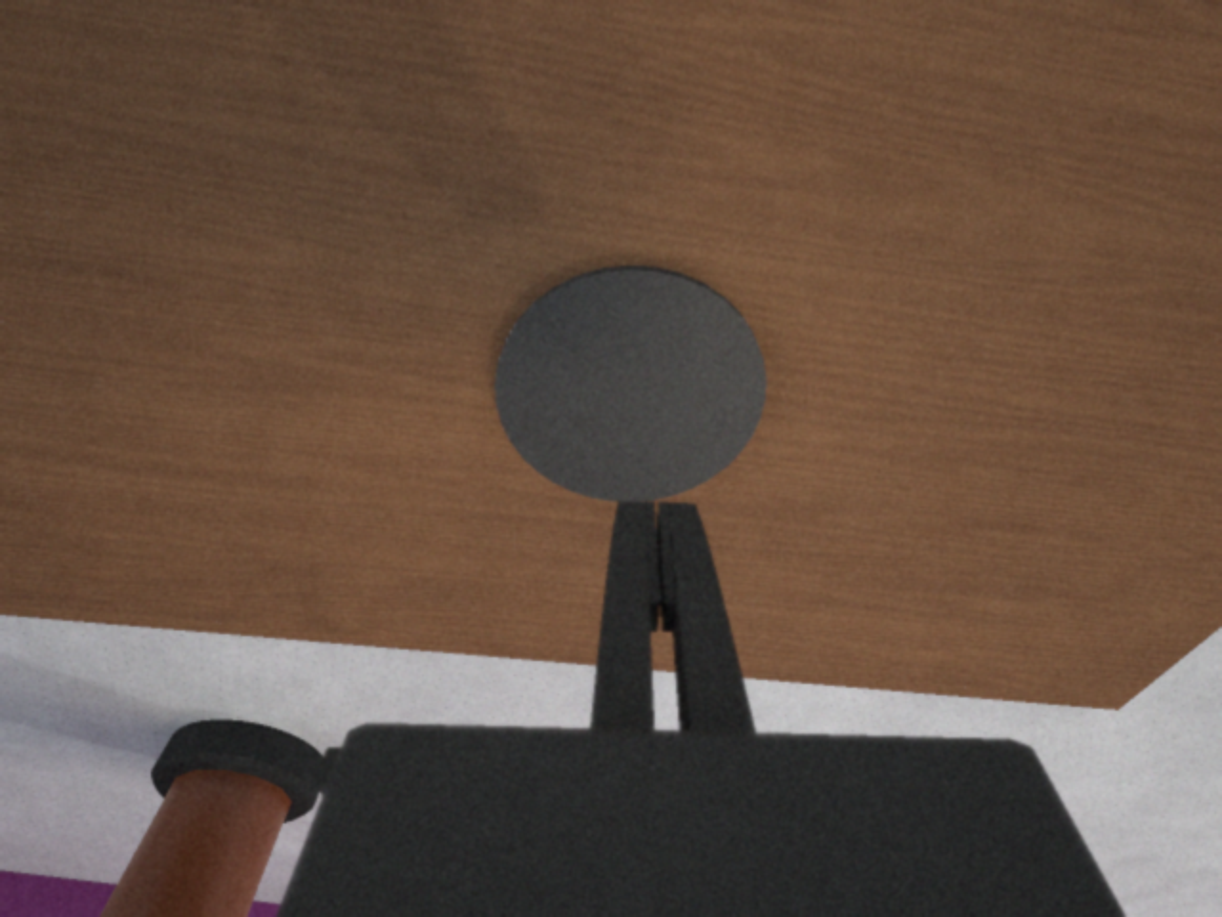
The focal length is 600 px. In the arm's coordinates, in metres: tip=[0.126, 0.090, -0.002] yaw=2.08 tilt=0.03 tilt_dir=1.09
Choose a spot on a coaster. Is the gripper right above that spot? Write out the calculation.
Coaster: at (631, 384)
Spot straight below the gripper: (645, 389)
Error right in the image ≈ -0.005 m
Error up in the image ≈ 0.002 m
Image right, in the arm's axes = (cos(yaw), sin(yaw)) = (cos(2.08), sin(2.08)) = (-0.487, 0.873)
Image up, in the arm's axes = (-sin(yaw), cos(yaw)) = (-0.873, -0.487)
Move = error right × image right + error up × image up = -0.005 × (-0.487, 0.873) + 0.002 × (-0.873, -0.487) = (0.001, -0.005) m
Goal = tip + move = (0.126, 0.090) + (0.001, -0.005) = (0.127, 0.085) m
Distance to move = √(0.001² + (-0.005)²) = 0.005 m
Lined up (within 0.02 m)? 0.005 < 0.02, so yes
